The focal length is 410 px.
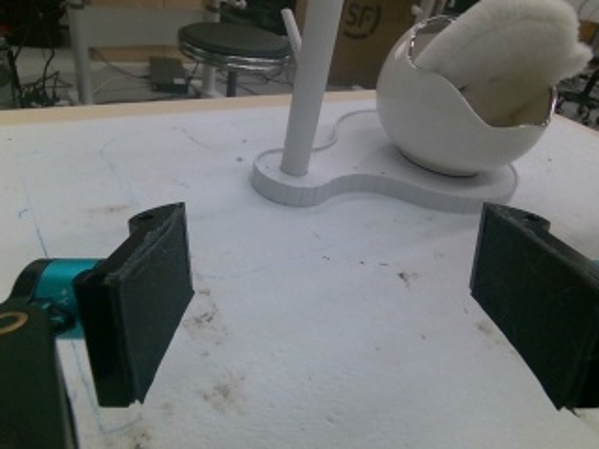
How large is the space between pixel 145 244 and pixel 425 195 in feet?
0.857

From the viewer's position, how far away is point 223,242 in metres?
0.231

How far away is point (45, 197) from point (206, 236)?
0.099 metres

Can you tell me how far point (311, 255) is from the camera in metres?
0.238

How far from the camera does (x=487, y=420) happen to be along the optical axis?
0.171m

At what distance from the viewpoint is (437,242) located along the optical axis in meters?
0.275

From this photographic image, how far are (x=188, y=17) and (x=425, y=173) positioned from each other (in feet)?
6.632

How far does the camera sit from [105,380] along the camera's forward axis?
0.070 metres

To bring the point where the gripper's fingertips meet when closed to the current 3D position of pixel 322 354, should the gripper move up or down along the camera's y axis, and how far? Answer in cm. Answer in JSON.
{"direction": "down", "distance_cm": 5.2}

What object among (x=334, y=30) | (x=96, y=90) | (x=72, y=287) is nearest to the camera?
(x=72, y=287)

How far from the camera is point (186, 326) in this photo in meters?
0.179

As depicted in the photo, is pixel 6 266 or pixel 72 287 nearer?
pixel 72 287

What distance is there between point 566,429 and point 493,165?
192mm

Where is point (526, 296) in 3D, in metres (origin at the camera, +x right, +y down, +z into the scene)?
(0.049, 0.016, 0.088)

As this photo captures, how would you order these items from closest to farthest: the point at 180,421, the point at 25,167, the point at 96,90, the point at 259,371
1. the point at 180,421
2. the point at 259,371
3. the point at 25,167
4. the point at 96,90

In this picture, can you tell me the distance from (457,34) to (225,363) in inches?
9.45

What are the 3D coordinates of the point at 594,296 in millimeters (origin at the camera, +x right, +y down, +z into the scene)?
(51, 13, 70)

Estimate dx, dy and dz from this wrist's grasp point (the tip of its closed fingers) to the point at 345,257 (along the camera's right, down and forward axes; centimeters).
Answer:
(1.8, 1.3, 13.0)

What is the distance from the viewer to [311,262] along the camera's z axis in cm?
23.2

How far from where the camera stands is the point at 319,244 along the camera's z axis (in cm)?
24.8

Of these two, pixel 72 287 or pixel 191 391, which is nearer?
pixel 72 287

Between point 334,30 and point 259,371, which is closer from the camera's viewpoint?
point 259,371

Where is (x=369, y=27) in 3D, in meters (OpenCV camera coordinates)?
(0.476, -1.341, 2.742)

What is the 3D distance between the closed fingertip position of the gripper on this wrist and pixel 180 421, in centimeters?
8.9

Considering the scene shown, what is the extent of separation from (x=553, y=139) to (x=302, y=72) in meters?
0.450

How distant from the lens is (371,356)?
0.611ft

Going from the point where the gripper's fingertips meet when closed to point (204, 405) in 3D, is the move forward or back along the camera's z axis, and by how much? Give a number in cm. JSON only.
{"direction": "forward", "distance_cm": 3.9}
